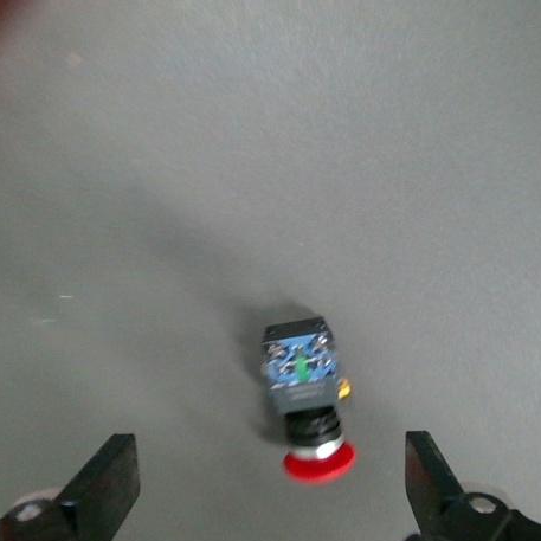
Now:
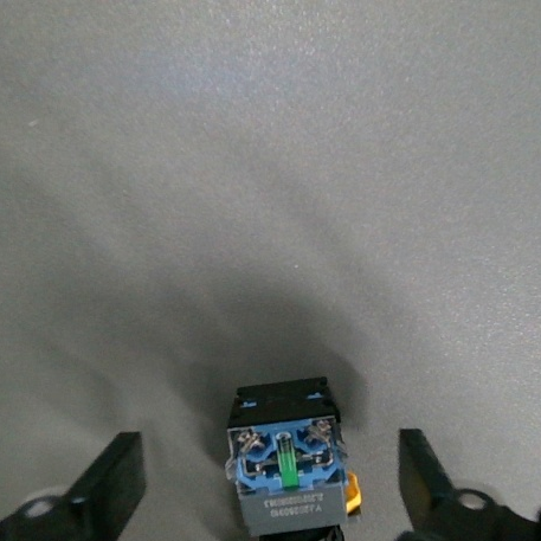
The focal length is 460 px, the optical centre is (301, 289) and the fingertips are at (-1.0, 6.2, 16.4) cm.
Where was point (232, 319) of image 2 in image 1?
[260, 278]
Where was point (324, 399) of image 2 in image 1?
[324, 326]
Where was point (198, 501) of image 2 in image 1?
[241, 406]
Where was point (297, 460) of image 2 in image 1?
[306, 362]
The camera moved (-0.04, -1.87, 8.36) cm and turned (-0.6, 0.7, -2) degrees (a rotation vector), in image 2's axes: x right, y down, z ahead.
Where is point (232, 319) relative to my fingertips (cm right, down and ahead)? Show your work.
Match in image 1: (260, 278)
Lens distortion: small
With the camera's turn undone = (260, 278) rotated by (0.6, -0.7, 2) degrees = (255, 272)
Parallax in y = 272 − 319 = -47 px
Pixels from centre = 272 − 289 = -17 px
Depth = (focal length × move down − pixels from centre × move ahead) ÷ parallax = (460 × (-1.87) − (-17) × 8.36) ÷ (-47) = (-860.2 − (-142.12)) ÷ (-47) = -718.08 ÷ (-47) = 15.3 cm
Right of the camera = (x − centre x) × depth ÷ focal length = (232 − 301) × 15.3 ÷ 460 = -2.3 cm
Down from the camera = (y − centre y) × depth ÷ focal length = (319 − 289) × 15.3 ÷ 460 = 1.0 cm
From the fingertips = (right, down, depth) − fingertips = (-2.3, 1.0, 15.3) − (-1.0, 6.2, 16.4) = (-1.3, -5.2, -1.1) cm
Is that point where the fingertips would close? no
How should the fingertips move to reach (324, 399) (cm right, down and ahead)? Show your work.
Match in image 1: (324, 326)
Lens distortion: small
With the camera's turn undone = (324, 326) rotated by (0.6, -0.7, 2) degrees = (317, 322)
Parallax in y = 322 − 399 = -77 px
Pixels from centre = 322 − 289 = 33 px
Depth = (focal length × move down − pixels from centre × move ahead) ÷ parallax = (460 × (-1.87) − 33 × 8.36) ÷ (-77) = (-860.2 − 275.88) ÷ (-77) = -1136.08 ÷ (-77) = 14.8 cm
Right of the camera = (x − centre x) × depth ÷ focal length = (324 − 301) × 14.8 ÷ 460 = 0.7 cm
Down from the camera = (y − centre y) × depth ÷ focal length = (399 − 289) × 14.8 ÷ 460 = 3.5 cm
From the fingertips = (right, down, depth) − fingertips = (0.7, 3.5, 14.8) − (-1.0, 6.2, 16.4) = (1.7, -2.7, -1.6) cm
Is that point where the fingertips would close? no
